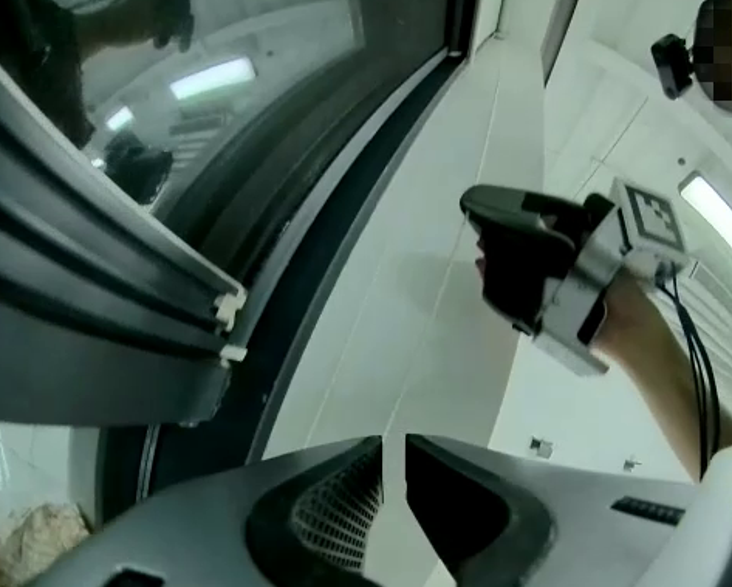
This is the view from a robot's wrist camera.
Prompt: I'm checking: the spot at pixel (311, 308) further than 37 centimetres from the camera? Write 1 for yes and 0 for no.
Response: 0

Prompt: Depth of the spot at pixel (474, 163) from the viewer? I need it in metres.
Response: approximately 0.356 metres

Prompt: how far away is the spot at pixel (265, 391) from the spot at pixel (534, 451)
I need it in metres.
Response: approximately 2.133 metres

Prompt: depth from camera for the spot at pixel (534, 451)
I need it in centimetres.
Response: approximately 130.7 centimetres

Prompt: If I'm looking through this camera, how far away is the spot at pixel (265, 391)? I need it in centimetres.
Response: approximately 22.8 centimetres

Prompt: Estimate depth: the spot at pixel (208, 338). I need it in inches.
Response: approximately 7.0 inches

